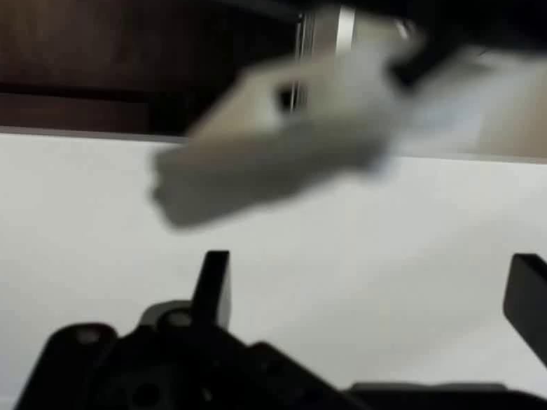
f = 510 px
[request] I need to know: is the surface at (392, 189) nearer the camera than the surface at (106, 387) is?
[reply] No.
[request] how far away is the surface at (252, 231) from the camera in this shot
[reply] About 377 mm from the camera.
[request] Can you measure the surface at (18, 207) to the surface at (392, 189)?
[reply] The distance is about 265 mm.
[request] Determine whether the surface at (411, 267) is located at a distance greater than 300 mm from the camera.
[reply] Yes.
